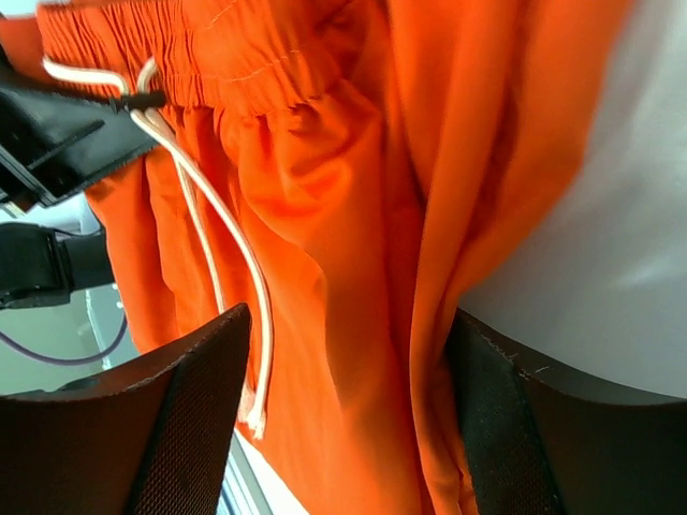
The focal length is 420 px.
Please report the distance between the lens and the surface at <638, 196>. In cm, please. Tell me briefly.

The distance between the lens and the surface at <638, 196> is 10.1 cm.

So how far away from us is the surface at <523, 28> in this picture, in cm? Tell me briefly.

The z-distance from the camera to the surface at <523, 28> is 11.1 cm.

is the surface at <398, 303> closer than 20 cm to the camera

yep

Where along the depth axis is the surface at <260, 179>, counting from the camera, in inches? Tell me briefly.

Relative to the camera, the surface at <260, 179> sits at a depth of 6.3 in.

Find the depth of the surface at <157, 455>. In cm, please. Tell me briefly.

Measured from the camera, the surface at <157, 455> is 9.4 cm away.

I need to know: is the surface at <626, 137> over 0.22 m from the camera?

nope

